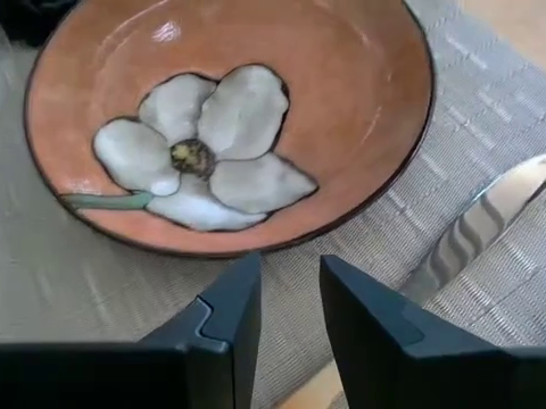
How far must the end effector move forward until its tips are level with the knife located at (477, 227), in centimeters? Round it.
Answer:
6 cm more.
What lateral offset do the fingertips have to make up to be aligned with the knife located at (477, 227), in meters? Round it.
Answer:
Roughly 0.09 m to the right for the knife located at (477, 227).
